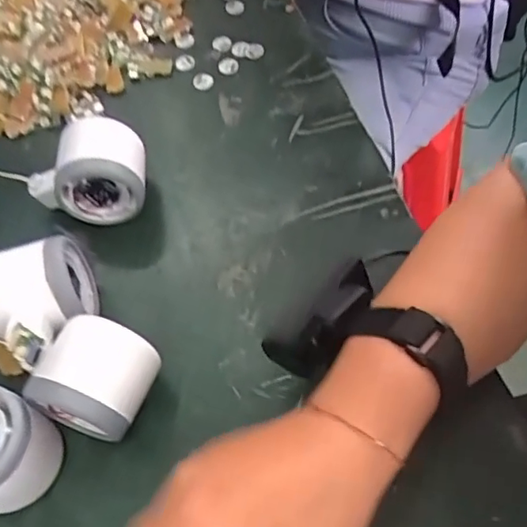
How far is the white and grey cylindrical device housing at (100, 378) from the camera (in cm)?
31.9
